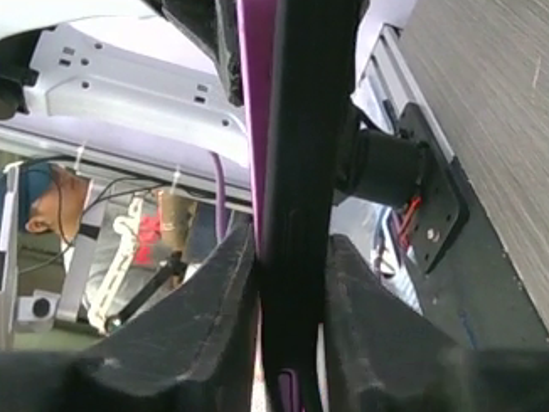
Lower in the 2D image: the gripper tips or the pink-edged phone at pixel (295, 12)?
the gripper tips
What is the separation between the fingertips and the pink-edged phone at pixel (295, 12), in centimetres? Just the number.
7.0
